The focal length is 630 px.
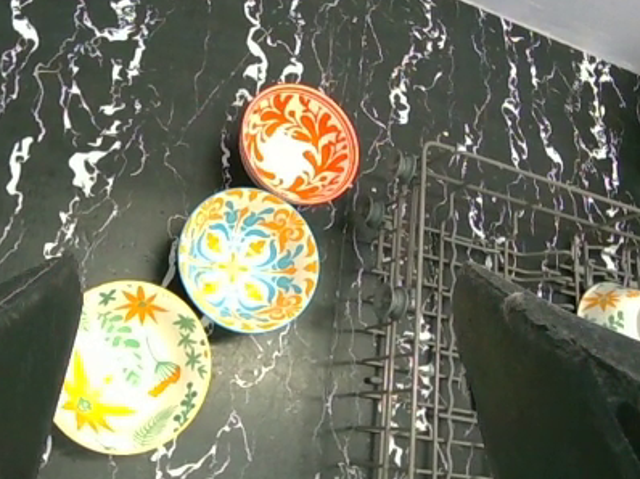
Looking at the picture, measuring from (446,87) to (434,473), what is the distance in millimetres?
413

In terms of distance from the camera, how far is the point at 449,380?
0.633m

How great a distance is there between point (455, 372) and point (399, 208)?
170mm

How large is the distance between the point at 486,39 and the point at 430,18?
8.4 centimetres

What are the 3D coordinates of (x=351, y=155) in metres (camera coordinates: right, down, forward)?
(0.028, -0.078, 0.582)

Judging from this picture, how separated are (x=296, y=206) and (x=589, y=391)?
525mm

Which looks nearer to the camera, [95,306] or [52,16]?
[95,306]

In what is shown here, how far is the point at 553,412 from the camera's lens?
0.098 m

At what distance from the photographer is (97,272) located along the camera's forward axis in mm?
509

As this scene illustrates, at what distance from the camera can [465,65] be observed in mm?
756

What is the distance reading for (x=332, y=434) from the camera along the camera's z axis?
56.7 cm

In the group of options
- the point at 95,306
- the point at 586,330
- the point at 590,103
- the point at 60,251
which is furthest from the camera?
the point at 590,103

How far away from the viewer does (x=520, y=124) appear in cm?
77.0

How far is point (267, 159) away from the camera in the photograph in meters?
0.589

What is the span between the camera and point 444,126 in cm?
71.6

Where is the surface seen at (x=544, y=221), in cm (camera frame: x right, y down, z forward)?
(25.8, -2.3, 74.6)

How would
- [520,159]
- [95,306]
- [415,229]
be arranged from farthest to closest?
[520,159]
[415,229]
[95,306]

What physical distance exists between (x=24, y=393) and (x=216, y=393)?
427 mm

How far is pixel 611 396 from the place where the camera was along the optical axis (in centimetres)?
8.2

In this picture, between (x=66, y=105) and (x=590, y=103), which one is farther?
(x=590, y=103)

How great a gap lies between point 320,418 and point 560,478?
485mm

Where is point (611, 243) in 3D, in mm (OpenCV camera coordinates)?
(350, 3, 785)

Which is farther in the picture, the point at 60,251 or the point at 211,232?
the point at 211,232
